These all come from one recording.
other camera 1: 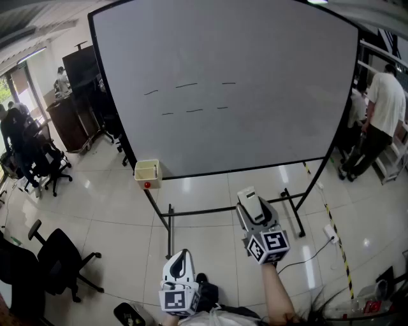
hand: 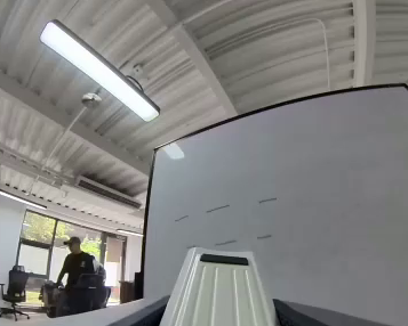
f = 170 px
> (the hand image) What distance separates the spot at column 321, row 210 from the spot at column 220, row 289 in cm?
around 43.3 cm
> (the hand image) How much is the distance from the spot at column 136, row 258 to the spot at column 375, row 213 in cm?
around 471.3 cm
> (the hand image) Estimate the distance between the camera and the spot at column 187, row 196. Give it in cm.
around 61.8 cm
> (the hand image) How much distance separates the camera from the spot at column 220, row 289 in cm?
around 7.7 cm
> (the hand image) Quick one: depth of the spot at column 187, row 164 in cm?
around 70.8 cm
